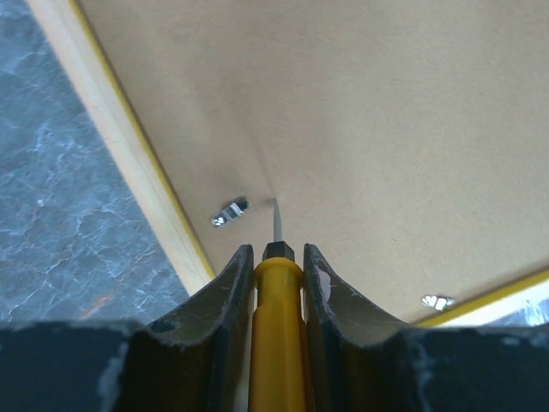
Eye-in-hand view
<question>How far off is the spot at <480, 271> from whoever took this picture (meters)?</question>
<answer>0.234 meters.</answer>
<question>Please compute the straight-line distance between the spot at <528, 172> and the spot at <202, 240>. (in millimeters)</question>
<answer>195 millimeters.</answer>
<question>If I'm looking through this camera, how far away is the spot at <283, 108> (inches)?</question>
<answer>7.3 inches.</answer>
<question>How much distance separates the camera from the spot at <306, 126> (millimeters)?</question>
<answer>191 millimeters.</answer>
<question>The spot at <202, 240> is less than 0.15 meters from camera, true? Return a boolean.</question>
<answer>False</answer>
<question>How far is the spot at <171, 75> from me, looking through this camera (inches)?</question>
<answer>6.9 inches.</answer>
